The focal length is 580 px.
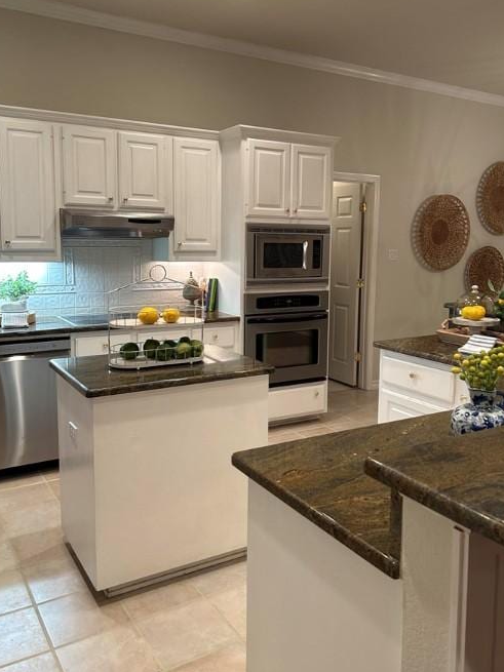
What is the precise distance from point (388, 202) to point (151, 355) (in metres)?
3.83

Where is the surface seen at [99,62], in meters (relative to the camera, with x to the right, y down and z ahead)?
(-1.11, -1.99, 4.14)

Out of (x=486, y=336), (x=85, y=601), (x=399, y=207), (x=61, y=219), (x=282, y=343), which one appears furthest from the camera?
(x=399, y=207)

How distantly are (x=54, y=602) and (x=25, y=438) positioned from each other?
1444mm

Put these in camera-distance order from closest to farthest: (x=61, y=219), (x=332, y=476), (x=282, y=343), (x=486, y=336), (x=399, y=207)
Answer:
(x=332, y=476), (x=486, y=336), (x=61, y=219), (x=282, y=343), (x=399, y=207)

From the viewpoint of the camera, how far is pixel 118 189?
13.2 ft

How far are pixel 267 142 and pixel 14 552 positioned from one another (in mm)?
3145

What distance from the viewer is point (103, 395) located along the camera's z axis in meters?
2.26

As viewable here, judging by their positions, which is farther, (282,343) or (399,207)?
(399,207)

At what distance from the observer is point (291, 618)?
1419 millimetres

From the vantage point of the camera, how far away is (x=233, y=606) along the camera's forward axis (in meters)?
2.43

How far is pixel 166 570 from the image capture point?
2566 mm

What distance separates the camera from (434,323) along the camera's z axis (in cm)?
617

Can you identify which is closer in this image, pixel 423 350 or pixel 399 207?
pixel 423 350

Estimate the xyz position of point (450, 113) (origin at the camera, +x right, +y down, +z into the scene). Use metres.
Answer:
(2.05, -2.31, 5.91)

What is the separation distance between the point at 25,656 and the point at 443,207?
17.6ft

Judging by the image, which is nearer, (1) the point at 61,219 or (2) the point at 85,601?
(2) the point at 85,601

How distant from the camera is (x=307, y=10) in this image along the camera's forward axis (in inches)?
156

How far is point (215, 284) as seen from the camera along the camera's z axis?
460cm

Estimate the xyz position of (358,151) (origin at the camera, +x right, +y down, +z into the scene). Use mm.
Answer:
(1005, -1739, 5383)

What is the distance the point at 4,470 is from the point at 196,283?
1911 mm

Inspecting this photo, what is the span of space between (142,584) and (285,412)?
2243mm

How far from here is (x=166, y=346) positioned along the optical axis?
103 inches
